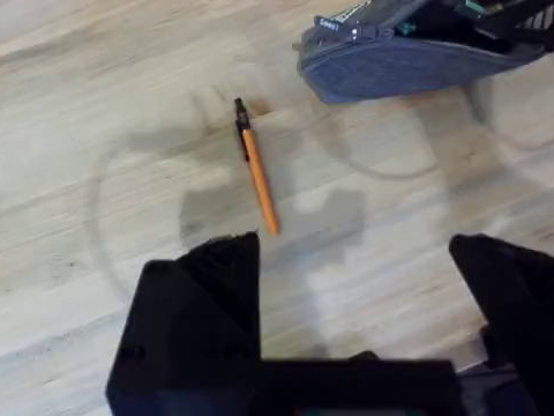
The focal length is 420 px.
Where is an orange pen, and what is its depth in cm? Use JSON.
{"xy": [255, 179], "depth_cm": 44.0}
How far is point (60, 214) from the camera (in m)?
0.425
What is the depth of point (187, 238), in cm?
44.3
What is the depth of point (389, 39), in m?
0.357
